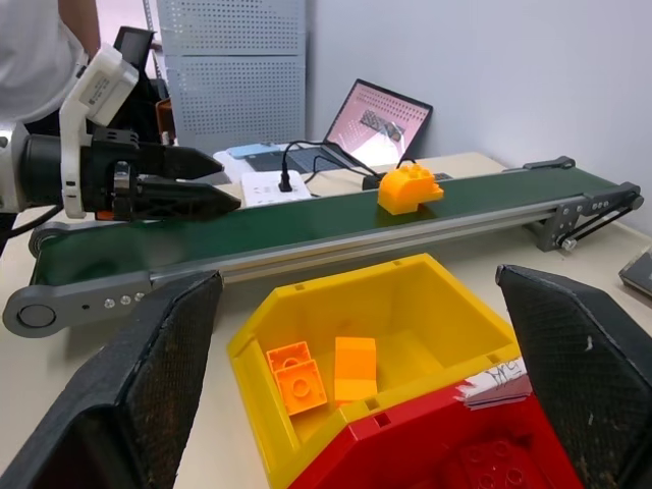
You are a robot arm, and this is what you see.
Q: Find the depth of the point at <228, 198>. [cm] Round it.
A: 33 cm
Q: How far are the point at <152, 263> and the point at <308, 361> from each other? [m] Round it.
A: 0.15 m
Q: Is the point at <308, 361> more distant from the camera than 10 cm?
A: Yes
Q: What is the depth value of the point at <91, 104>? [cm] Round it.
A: 26 cm
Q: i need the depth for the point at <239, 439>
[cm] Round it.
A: 27 cm
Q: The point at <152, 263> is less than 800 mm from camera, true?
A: Yes
